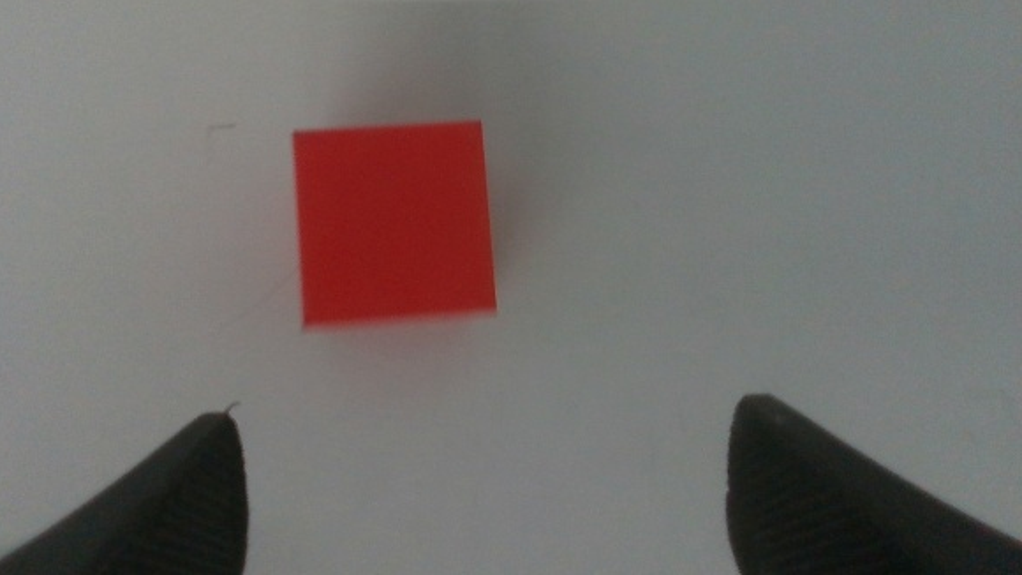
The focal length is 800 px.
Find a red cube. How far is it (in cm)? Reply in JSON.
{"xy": [393, 198], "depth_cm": 20.4}
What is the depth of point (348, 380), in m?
0.256
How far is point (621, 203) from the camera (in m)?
0.273
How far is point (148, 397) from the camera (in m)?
0.250
